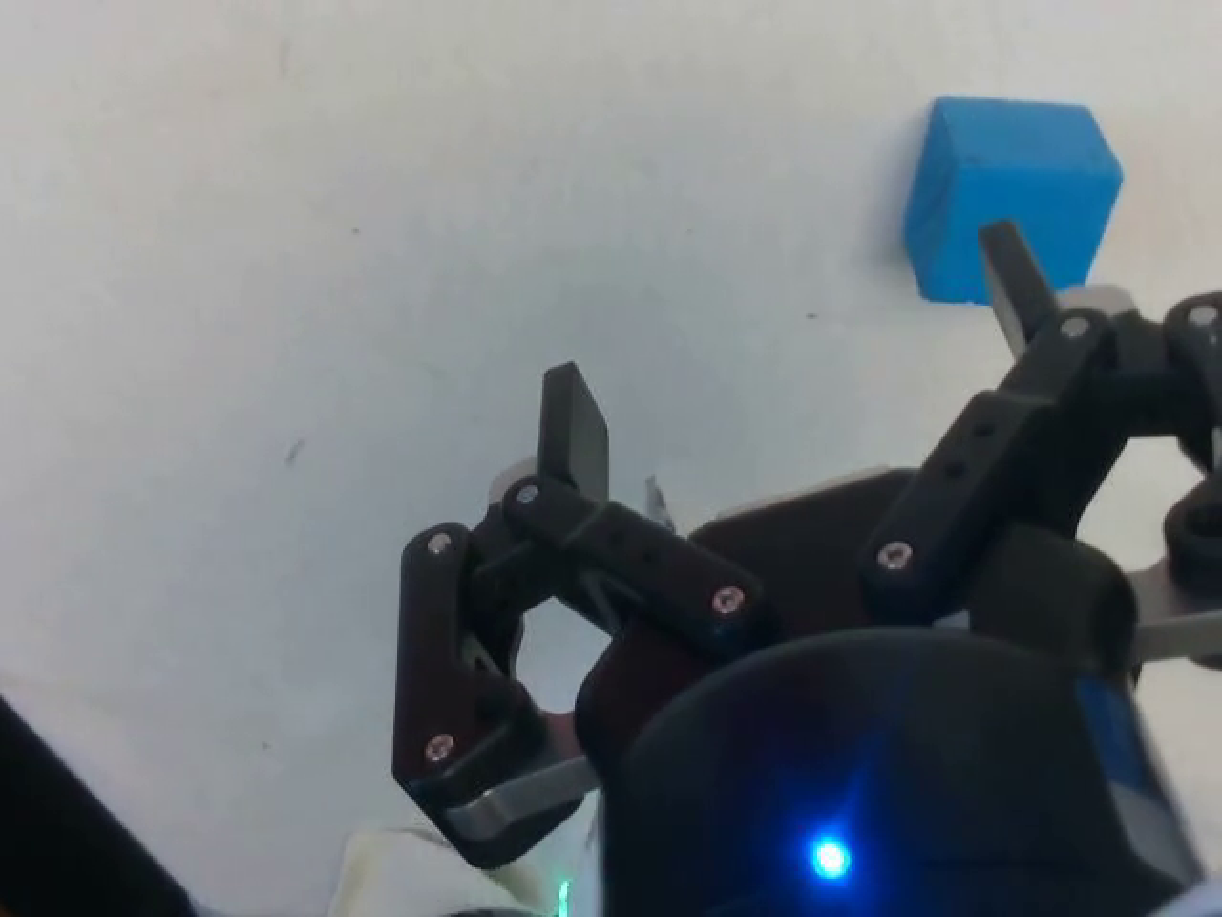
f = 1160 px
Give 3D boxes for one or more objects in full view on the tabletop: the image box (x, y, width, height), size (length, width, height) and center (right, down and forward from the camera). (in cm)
- blue cube: [903, 97, 220, 207]; [5.0, 4.7, 5.4]; [12.2, -8.5, 36.7] cm

